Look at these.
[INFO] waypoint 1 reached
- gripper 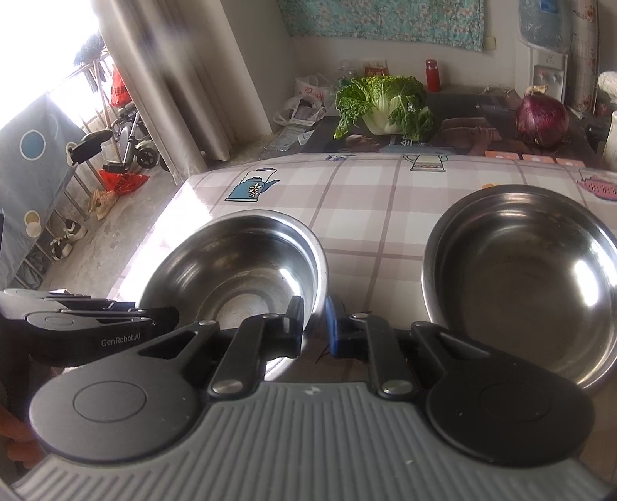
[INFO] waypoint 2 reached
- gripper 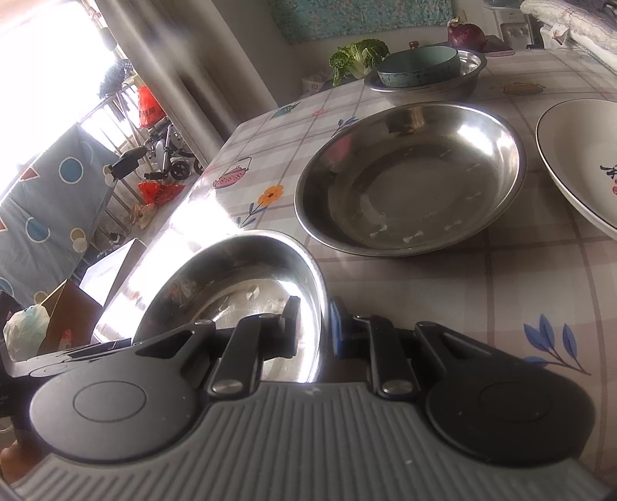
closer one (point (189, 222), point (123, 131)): point (189, 222)
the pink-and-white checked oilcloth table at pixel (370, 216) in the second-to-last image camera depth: 10.6 inches
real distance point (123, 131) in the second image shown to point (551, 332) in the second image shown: 112.3 inches
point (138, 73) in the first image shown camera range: 39.9 inches
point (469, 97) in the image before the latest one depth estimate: 19.4 inches
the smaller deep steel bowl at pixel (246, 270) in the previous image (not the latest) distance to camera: 8.1 inches
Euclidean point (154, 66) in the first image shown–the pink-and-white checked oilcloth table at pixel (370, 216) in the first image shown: 53.4 inches
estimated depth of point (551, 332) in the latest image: 4.3 inches
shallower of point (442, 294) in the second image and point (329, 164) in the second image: point (442, 294) in the second image
